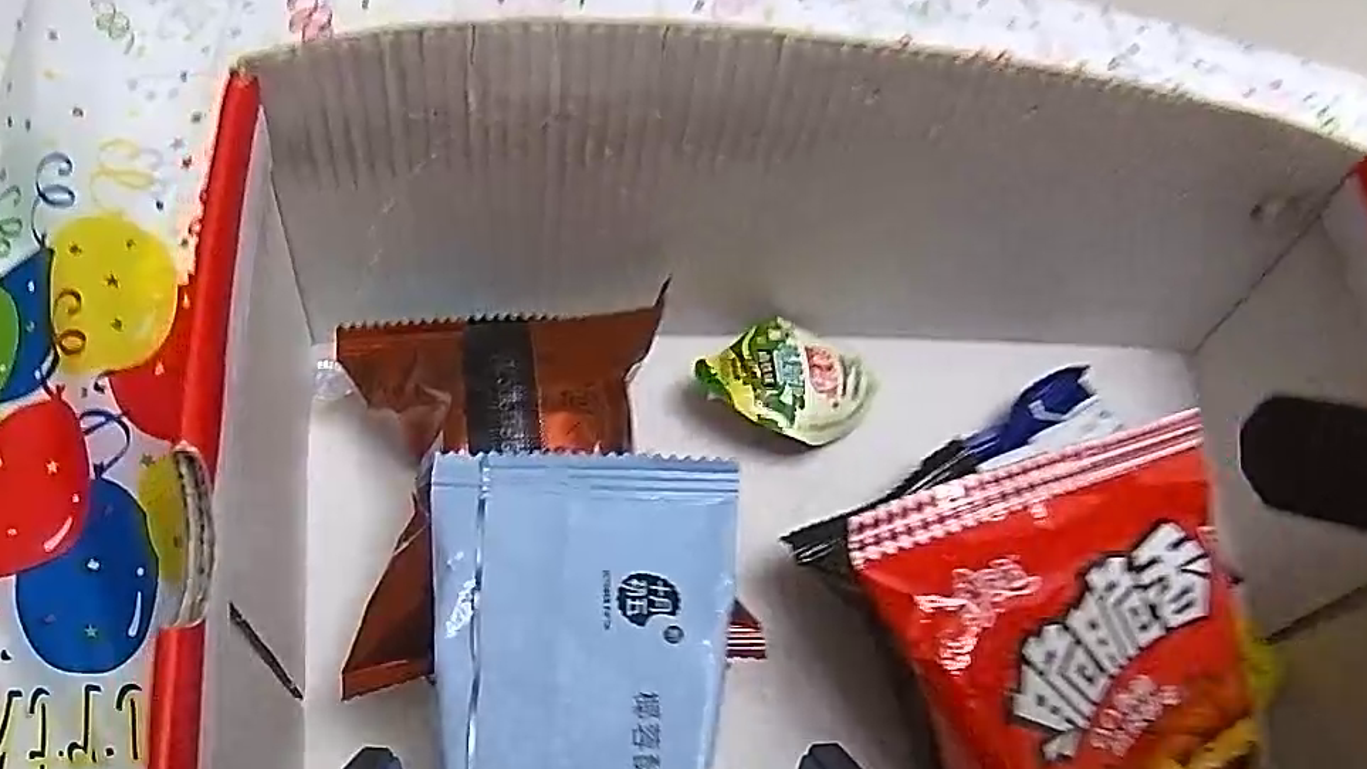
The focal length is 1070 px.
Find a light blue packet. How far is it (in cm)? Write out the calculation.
Pixel: (585, 579)
Edge pixels: (435, 678), (723, 673)
Size in the image = √((723 - 435)² + (678 - 673)²) = 288 px
True size ≈ 5.3 cm
Depth = focal length × true size / size in the image = 1070 × 5.3 / 288 = 19.7 cm
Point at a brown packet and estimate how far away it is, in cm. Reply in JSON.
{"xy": [498, 382], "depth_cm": 22.3}
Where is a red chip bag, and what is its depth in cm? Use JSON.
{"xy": [1058, 605], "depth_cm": 21.3}
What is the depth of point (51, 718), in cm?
23.8
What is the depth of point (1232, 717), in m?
0.213
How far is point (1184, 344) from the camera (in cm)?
30.2
